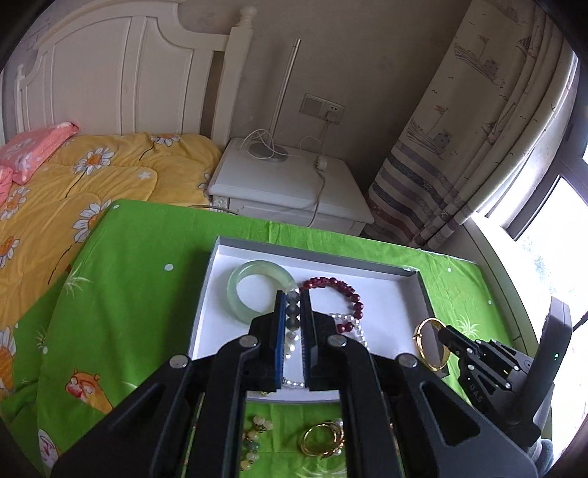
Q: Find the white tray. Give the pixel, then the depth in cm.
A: (390, 291), 30.8 cm
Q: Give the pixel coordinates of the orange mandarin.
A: The camera can't see the orange mandarin from here.
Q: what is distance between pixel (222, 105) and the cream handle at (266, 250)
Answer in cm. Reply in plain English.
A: I don't see any cream handle in this image.
